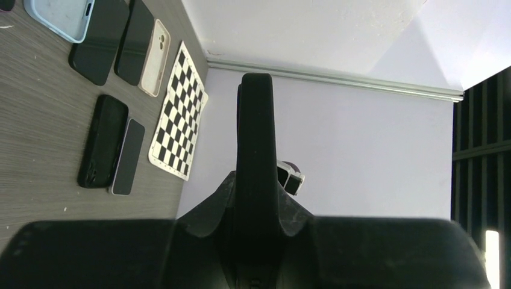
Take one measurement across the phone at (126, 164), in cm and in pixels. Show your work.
Actual size: about 14.5 cm
Edge pixels: (118, 194), (138, 123)
Size in the image = sqrt((138 - 118)^2 + (194 - 123)^2) = 74 px
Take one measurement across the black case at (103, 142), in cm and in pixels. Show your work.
Actual size: about 15.2 cm
Edge pixels: (92, 187), (115, 98)
Size in the image = sqrt((115 - 92)^2 + (187 - 98)^2) = 92 px
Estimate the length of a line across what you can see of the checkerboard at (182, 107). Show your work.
Actual size: about 33.7 cm
Edge pixels: (167, 171), (193, 64)
Size in the image = sqrt((193 - 167)^2 + (171 - 64)^2) = 110 px
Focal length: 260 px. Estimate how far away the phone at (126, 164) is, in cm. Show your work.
Distance = focal length * actual size / size in the image = 260 * 14.5 / 74 = 50.9 cm
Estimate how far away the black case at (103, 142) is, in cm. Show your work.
Distance = focal length * actual size / size in the image = 260 * 15.2 / 92 = 43.0 cm
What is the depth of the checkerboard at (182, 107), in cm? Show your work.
Distance = focal length * actual size / size in the image = 260 * 33.7 / 110 = 79.7 cm
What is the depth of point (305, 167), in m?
0.928
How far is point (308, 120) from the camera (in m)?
0.961
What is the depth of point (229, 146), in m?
0.956
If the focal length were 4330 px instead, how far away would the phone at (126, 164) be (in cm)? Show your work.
Distance = focal length * actual size / size in the image = 4330 * 14.5 / 74 = 848.4 cm
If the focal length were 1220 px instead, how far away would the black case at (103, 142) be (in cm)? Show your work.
Distance = focal length * actual size / size in the image = 1220 * 15.2 / 92 = 201.6 cm
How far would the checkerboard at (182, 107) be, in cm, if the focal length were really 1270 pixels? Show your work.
Distance = focal length * actual size / size in the image = 1270 * 33.7 / 110 = 389.1 cm
